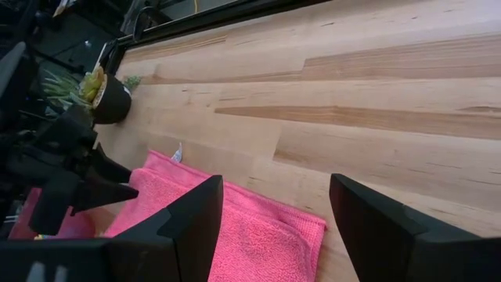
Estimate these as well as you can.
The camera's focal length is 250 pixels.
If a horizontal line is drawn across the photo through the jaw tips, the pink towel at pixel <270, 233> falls below it.
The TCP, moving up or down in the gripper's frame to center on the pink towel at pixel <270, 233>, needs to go 10.4 cm down.
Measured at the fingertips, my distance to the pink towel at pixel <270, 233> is 13.9 cm.
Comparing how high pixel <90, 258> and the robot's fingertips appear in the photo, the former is lower.
